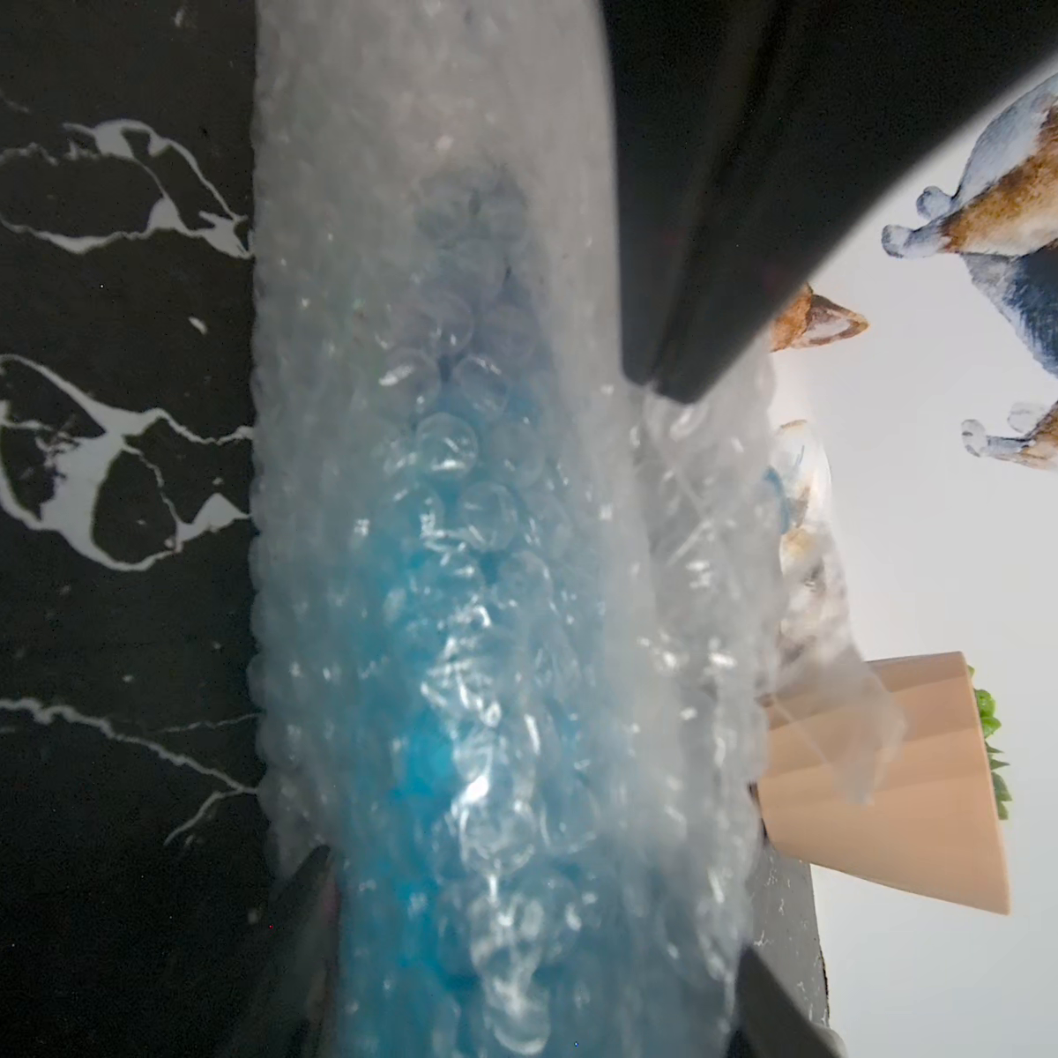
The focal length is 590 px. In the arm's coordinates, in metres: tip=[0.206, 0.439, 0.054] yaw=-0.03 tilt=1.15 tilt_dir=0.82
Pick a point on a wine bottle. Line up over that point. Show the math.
Wine bottle: pixel (445, 779)
Spot straight below the gripper: (336, 847)
Offset right in the image ≈ -0.022 m (measured parallel to the ground, though from here the point appears right of the landing spot)
Offset up in the image ≈ 0.015 m
Image right, in the arm's axes = (cos(yaw), sin(yaw)) = (cos(-0.03), sin(-0.03)) = (1.000, -0.030)
Image up, in the arm's axes = (-sin(yaw), cos(yaw)) = (0.030, 1.000)
Move = offset right × image right + offset up × image up = -0.022 × (1.000, -0.030) + 0.015 × (0.030, 1.000) = (-0.022, 0.016) m
Target = tip + move = (0.206, 0.439) + (-0.022, 0.016) = (0.184, 0.455) m
Distance to move = √((-0.022)² + 0.016²) = 0.027 m
Lined up already (within 0.02 m)? 0.027 ≥ 0.02, so no
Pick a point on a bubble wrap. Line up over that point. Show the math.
Bubble wrap: pixel (502, 595)
Spot straight below the gripper: (336, 847)
Offset right in the image ≈ -0.017 m (measured parallel to the ground, though from here the point appears right of the landing spot)
Offset up in the image ≈ 0.039 m
Image right, in the arm's axes = (cos(yaw), sin(yaw)) = (cos(-0.03), sin(-0.03)) = (1.000, -0.030)
Image up, in the arm's axes = (-sin(yaw), cos(yaw)) = (0.030, 1.000)
Move = offset right × image right + offset up × image up = -0.017 × (1.000, -0.030) + 0.039 × (0.030, 1.000) = (-0.016, 0.040) m
Target = tip + move = (0.206, 0.439) + (-0.016, 0.040) = (0.190, 0.479) m
Distance to move = √((-0.016)² + 0.040²) = 0.043 m
Lined up already (within 0.02 m)? 0.043 ≥ 0.02, so no
